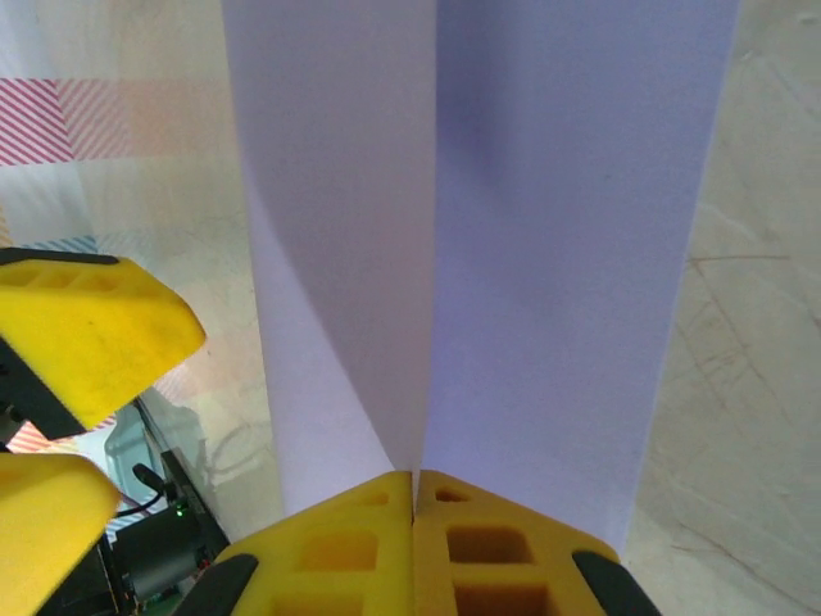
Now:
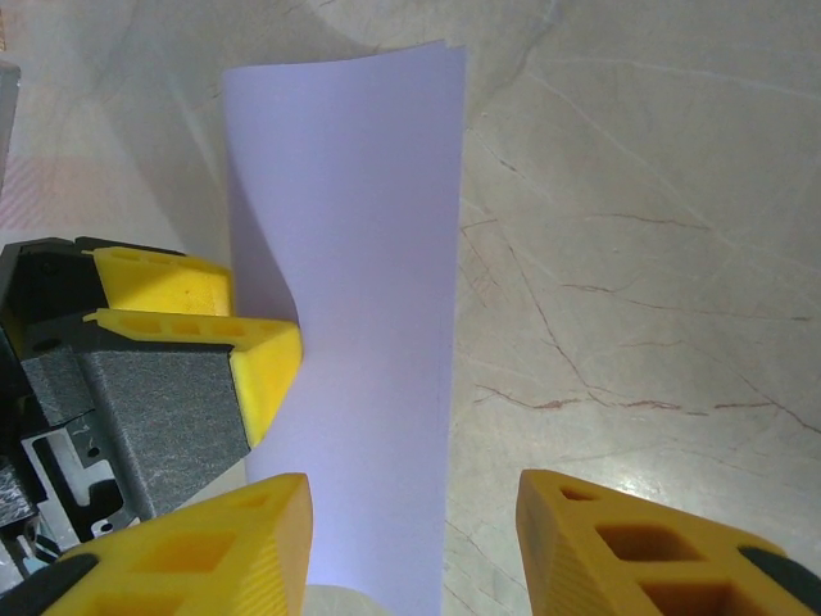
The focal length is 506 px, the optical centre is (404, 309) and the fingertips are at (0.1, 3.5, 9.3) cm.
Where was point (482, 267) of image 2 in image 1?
[733, 341]
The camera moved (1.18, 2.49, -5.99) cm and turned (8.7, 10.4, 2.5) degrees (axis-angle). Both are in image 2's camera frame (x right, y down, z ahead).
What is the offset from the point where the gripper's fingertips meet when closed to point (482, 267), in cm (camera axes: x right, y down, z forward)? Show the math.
In image 1: (733, 341)
Lens distortion: small
Without the rotation = (733, 341) rotated by (-8.7, -10.4, -2.5) degrees = (622, 401)
Disparity in x = 622 - 482 = 140 px
Pixels from centre = 622 - 404 = 218 px
Depth = (focal length * move right - pixels from centre * move ahead) / disparity = (506 * 1.18 - 218 * (-5.99)) / 140 = (597.08 - (-1305.82)) / 140 = 1902.9 / 140 = 13.6 cm
Right of the camera = (x - centre x) * depth / focal length = (482 - 404) * 13.6 / 506 = 2.1 cm
Down from the camera = (y - centre y) * depth / focal length = (267 - 309) * 13.6 / 506 = -1.1 cm
From the fingertips = (right, down, depth) - fingertips = (2.1, -1.1, 13.6) - (0.1, 3.5, 9.3) = (2.0, -4.6, 4.3) cm
Between the fingers? no
